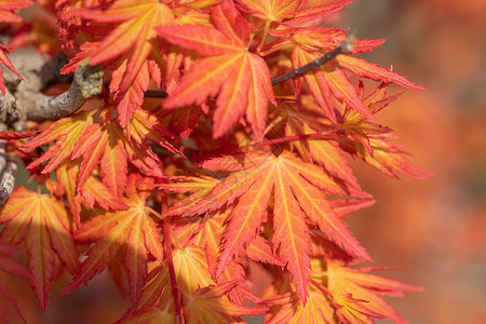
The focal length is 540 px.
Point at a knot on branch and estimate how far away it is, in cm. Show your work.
Position in the image: (89, 79)
Opposite edges: (85, 62), (92, 95)
Apparent span = √((92 - 85)² + (95 - 62)²) = 34 px
Actual span ≈ 1.1 cm
Depth = focal length · actual span / apparent span = 540 · 1.1 / 34 = 17.5 cm
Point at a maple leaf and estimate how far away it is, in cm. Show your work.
Position in the image: (286, 210)
Opposite edges: (185, 199), (366, 253)
Apparent span = √((366 - 185)² + (253 - 199)²) = 189 px
Actual span ≈ 6.1 cm
Depth = focal length · actual span / apparent span = 540 · 6.1 / 189 = 17.4 cm
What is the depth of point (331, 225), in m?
0.174
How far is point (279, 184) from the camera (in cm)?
17.6
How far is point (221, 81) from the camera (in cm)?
14.7
